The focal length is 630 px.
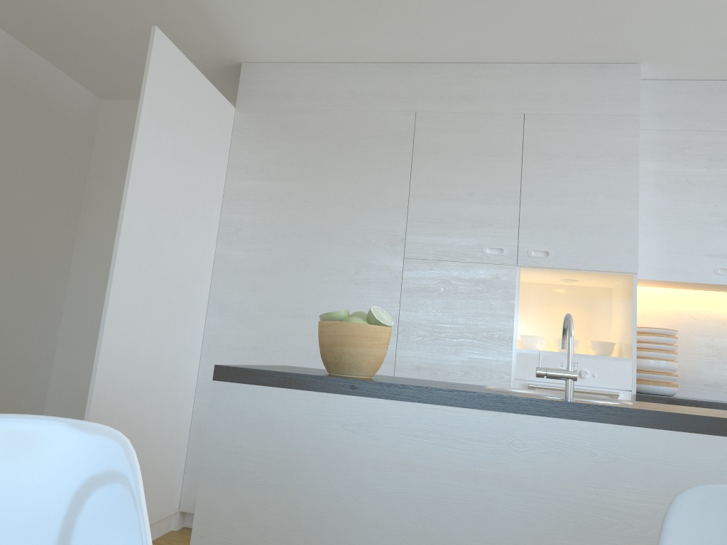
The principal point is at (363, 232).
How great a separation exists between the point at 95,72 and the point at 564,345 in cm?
374

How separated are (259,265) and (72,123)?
1.93m

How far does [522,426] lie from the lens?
57.5 inches

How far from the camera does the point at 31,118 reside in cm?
402

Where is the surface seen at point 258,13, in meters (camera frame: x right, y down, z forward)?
(-0.55, -1.14, 3.28)

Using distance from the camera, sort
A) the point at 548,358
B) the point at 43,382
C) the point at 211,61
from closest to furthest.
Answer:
the point at 548,358, the point at 211,61, the point at 43,382

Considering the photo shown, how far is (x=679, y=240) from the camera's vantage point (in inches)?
133

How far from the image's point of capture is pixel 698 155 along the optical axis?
3.45m

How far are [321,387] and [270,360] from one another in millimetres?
1950

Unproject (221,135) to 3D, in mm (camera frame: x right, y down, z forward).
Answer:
(-820, -566, 3639)

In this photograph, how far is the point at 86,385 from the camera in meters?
4.27

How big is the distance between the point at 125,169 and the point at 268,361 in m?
2.01

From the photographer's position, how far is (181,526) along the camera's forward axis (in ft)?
11.2

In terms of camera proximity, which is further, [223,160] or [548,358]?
[223,160]

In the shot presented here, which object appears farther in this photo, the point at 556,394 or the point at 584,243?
the point at 584,243

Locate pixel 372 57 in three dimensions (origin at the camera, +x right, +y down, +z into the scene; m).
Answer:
(0.05, -1.02, 3.64)

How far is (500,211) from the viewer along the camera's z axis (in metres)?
3.38

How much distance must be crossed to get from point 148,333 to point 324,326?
62.5 inches

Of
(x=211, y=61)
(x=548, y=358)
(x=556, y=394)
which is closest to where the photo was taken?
(x=556, y=394)

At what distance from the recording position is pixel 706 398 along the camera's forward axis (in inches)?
140

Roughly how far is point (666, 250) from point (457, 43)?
5.19 ft

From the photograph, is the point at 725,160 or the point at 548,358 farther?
the point at 725,160

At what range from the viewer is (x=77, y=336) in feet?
14.3
